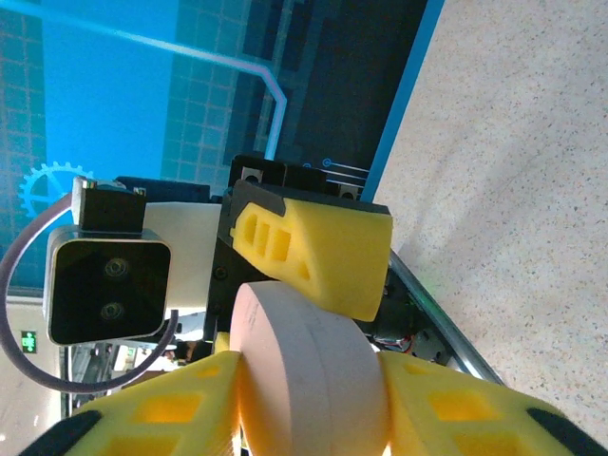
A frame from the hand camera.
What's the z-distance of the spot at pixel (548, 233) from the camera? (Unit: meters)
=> 0.372 m.
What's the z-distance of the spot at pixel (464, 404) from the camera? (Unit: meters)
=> 0.070 m.
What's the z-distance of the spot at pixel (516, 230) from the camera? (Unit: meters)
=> 0.409 m.
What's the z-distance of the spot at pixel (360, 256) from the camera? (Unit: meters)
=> 0.101 m.
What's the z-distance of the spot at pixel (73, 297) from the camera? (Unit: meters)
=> 0.133 m.
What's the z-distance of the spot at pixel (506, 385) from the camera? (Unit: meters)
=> 0.393 m.
